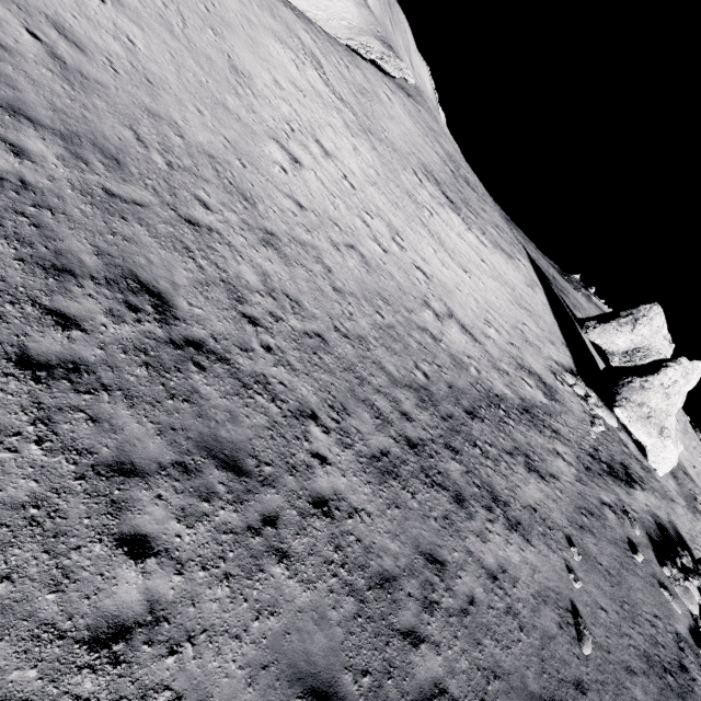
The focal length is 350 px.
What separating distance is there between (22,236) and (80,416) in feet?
12.3

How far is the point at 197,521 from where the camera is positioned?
5984 millimetres

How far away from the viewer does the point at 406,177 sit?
76.9 feet

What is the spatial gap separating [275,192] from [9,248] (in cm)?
903

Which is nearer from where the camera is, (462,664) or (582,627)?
(462,664)

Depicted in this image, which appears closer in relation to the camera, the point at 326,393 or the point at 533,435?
the point at 326,393

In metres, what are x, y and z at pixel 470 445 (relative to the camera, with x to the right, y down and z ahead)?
(4.45, 3.52, 13.01)

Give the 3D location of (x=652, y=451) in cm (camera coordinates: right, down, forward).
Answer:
(1912, 642, 2220)

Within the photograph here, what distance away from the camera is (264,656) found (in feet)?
18.3

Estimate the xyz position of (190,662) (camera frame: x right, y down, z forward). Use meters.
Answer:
(-2.27, 4.40, 4.95)

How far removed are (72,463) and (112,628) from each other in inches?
90.8

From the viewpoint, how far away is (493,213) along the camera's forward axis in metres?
36.2

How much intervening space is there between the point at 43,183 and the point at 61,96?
10.3ft

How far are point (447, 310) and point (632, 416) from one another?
1463 cm

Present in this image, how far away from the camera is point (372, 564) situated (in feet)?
25.8

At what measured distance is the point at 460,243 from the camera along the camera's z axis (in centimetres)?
2420

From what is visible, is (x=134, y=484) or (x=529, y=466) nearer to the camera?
(x=134, y=484)

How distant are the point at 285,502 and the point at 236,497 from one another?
1.10 m

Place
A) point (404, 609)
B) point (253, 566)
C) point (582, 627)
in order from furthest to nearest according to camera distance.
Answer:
point (582, 627) → point (404, 609) → point (253, 566)

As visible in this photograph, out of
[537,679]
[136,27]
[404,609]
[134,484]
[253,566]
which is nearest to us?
[134,484]

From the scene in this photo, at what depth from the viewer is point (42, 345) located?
5.88m

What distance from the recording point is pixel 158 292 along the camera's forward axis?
7.99 meters

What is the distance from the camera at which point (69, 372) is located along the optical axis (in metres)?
5.93
